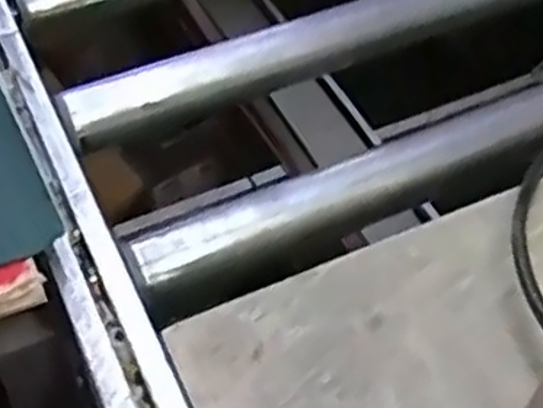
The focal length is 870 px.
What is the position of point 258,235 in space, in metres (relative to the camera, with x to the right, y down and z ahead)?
(-0.008, 0.020, 0.564)

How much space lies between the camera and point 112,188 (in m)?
1.118

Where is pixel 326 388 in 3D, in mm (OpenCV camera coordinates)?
(29, 97, 462)

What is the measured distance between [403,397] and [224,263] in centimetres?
15.1

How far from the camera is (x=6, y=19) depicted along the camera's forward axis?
2.222 feet

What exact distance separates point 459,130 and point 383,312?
17.8 cm

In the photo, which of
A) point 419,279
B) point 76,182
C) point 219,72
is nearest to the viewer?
point 419,279

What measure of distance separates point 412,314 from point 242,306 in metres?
0.097

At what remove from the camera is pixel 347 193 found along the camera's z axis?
0.579m

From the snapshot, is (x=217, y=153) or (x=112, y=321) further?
(x=217, y=153)

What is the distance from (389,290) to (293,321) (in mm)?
59

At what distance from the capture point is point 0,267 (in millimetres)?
483

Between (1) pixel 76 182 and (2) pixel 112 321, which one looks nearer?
(2) pixel 112 321

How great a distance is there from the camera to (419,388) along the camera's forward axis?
18.55 inches

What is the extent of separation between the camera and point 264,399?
46.0cm

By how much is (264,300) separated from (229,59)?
23.4cm

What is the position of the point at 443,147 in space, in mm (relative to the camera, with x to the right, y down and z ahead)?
(120, -39, 602)

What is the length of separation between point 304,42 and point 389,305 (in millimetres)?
262

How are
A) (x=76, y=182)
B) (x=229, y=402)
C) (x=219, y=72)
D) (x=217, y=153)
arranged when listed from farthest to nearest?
(x=217, y=153), (x=219, y=72), (x=76, y=182), (x=229, y=402)

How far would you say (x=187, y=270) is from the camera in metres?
0.548

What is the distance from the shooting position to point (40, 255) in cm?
49.3

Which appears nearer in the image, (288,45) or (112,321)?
(112,321)

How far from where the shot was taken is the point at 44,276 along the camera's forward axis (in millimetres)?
496
